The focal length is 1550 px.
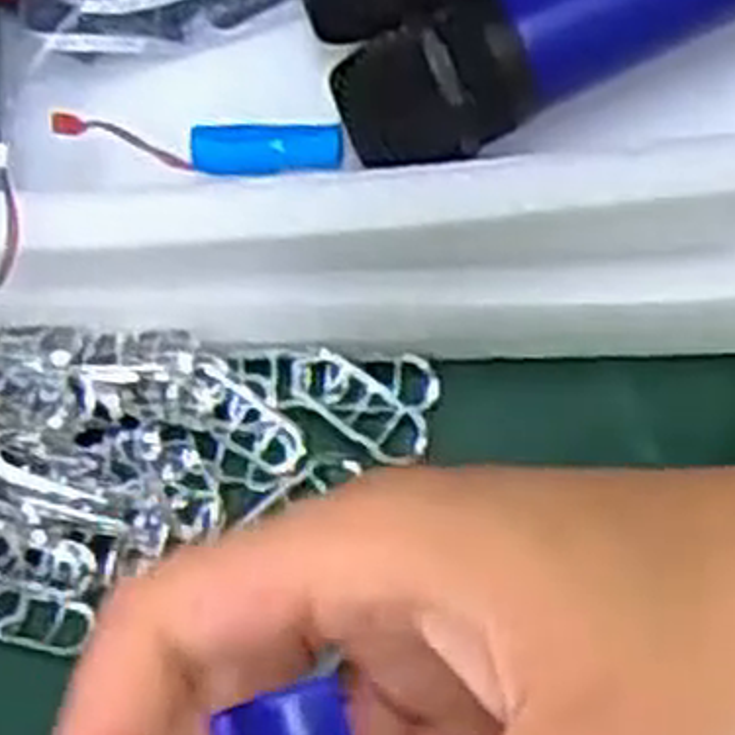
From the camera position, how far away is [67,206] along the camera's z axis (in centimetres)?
51.6

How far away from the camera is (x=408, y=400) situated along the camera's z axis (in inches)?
21.89

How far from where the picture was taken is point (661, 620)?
225 mm

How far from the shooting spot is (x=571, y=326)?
0.540m

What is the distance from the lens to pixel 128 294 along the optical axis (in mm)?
541

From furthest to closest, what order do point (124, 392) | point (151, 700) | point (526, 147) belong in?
1. point (124, 392)
2. point (526, 147)
3. point (151, 700)

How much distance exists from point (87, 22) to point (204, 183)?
74mm

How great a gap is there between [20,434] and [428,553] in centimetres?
33.2

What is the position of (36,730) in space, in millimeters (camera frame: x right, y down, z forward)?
(-111, 122, 520)

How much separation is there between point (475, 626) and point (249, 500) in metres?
0.319

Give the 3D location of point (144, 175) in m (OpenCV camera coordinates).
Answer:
(-0.074, -0.063, 0.526)

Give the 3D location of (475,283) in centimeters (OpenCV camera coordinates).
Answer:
(3.7, -2.9, 53.3)

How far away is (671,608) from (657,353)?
13.40 inches

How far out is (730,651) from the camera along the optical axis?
224 millimetres

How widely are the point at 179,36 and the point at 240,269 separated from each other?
8.7 centimetres

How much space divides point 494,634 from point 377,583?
20 mm

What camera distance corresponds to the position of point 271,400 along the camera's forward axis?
559 mm

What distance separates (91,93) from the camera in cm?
54.3

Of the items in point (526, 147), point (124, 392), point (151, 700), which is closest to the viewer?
point (151, 700)

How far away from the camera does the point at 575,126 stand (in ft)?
1.654

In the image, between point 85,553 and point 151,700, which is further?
point 85,553

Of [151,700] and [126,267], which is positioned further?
[126,267]

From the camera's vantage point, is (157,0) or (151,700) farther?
(157,0)
